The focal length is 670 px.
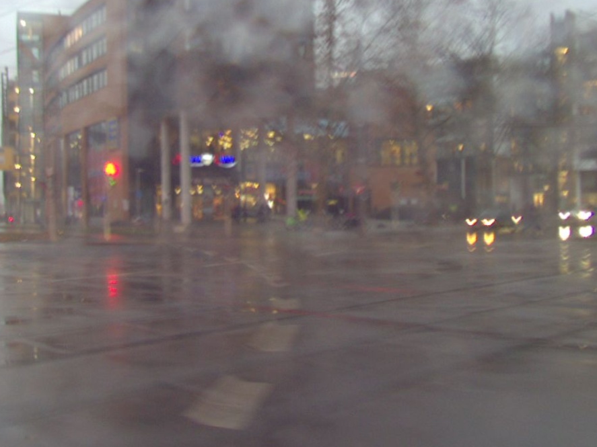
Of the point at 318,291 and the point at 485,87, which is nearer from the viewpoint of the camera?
the point at 318,291

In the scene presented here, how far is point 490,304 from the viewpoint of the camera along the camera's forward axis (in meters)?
9.89

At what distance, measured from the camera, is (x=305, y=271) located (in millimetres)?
14934

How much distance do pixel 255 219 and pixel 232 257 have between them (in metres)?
42.3

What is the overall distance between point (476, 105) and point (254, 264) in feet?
119

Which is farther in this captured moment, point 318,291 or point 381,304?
point 318,291

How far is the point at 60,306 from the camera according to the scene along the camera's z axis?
9.61 metres

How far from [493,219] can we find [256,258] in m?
30.1

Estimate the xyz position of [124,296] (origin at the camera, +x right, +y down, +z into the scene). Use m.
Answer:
(-2.92, 1.19, 11.00)

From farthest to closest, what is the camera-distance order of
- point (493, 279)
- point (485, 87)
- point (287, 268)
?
1. point (485, 87)
2. point (287, 268)
3. point (493, 279)

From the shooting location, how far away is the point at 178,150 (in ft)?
217

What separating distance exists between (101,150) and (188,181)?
54.3ft

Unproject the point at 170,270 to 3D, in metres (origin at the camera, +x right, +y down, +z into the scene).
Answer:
(-3.03, 1.08, 15.61)

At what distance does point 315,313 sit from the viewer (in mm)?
9208

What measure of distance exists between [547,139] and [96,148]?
146 feet

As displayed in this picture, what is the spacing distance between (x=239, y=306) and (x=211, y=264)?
7350 mm

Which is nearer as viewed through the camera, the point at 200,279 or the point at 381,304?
the point at 381,304

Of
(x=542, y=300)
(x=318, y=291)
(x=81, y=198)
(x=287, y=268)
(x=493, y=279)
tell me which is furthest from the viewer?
(x=81, y=198)

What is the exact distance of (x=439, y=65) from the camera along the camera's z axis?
2017 inches

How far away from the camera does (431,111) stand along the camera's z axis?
54.1 metres

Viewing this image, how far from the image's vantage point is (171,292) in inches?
466

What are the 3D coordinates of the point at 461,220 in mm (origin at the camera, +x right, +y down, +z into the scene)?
(13308, -316, 57991)

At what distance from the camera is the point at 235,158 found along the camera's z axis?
6847 cm
